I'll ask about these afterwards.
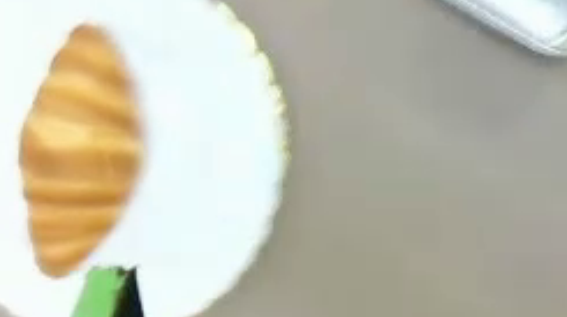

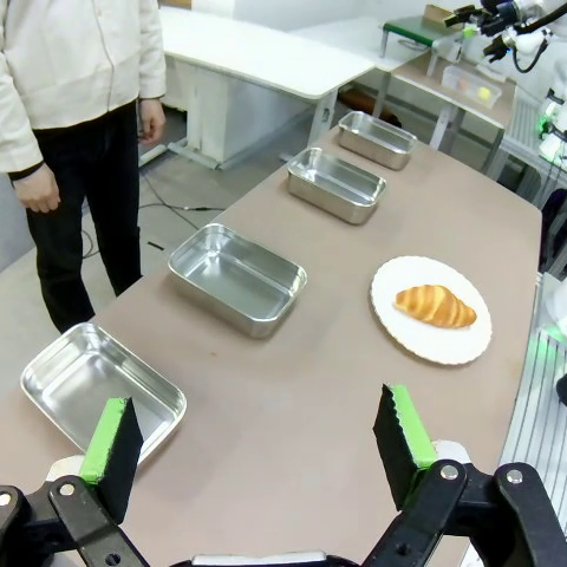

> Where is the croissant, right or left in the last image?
Right
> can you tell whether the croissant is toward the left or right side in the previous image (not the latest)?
Left
